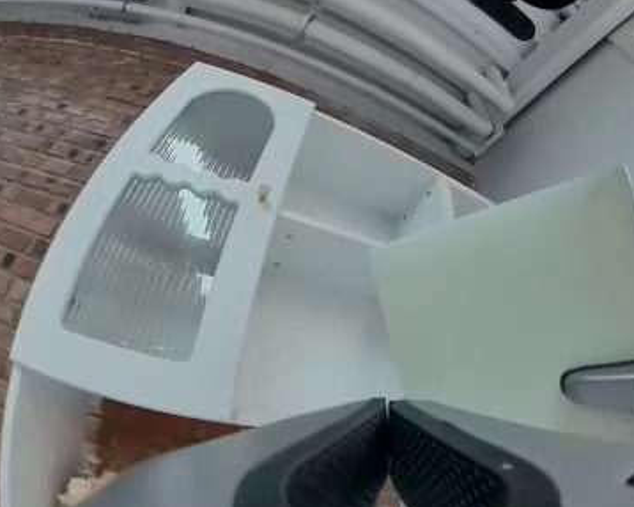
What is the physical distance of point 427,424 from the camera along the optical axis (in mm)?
74

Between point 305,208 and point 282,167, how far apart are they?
0.298 m

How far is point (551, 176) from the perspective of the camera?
35.63 inches

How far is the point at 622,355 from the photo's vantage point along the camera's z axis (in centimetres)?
10.0

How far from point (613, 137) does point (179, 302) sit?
1.476 metres

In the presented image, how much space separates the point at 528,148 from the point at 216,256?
151.4 cm

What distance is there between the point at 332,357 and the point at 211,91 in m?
0.645

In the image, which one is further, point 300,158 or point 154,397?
point 300,158

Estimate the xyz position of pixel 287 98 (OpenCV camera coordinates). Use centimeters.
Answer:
(-7.9, -35.3, 58.8)

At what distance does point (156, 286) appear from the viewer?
346 mm

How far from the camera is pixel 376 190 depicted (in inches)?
31.29

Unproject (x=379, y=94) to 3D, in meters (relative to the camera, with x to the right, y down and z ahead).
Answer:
(0.259, -0.748, 1.138)

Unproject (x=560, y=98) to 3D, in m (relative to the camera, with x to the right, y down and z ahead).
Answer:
(1.190, -0.861, 0.917)

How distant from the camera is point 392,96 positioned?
3.730ft

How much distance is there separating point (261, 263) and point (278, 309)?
0.852ft

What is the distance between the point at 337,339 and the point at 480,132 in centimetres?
123.1

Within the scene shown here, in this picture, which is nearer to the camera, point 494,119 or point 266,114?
point 266,114

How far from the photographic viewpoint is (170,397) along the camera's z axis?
28.8cm

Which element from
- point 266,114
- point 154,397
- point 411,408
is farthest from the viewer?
point 266,114

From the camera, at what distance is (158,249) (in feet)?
1.208

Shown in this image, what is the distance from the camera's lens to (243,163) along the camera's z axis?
46.8 cm

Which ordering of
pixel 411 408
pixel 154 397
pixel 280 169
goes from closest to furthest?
pixel 411 408 → pixel 154 397 → pixel 280 169
